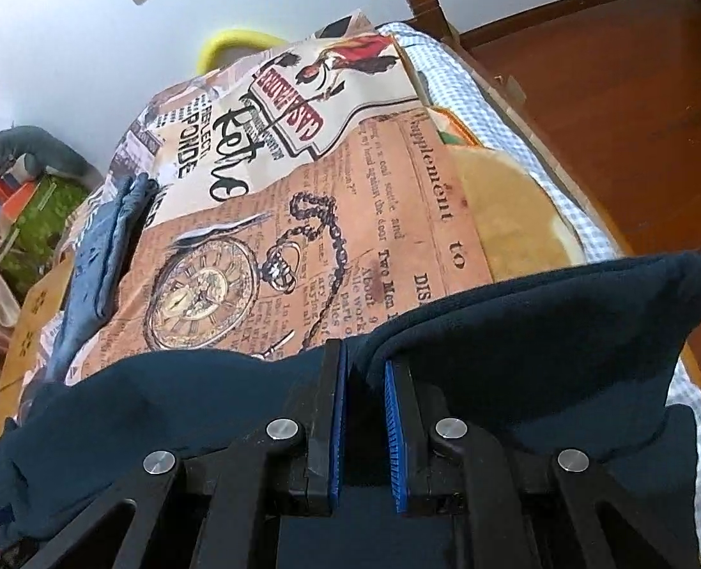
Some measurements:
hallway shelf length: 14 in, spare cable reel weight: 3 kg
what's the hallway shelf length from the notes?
14 in
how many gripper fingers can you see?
There are two gripper fingers in view.
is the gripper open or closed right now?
nearly closed, small gap
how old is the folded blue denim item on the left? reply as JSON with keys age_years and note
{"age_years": null, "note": "can't tell age from a photo"}
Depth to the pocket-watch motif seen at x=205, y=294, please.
35.7 centimetres
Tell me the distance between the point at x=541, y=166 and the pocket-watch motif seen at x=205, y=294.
41.0 centimetres
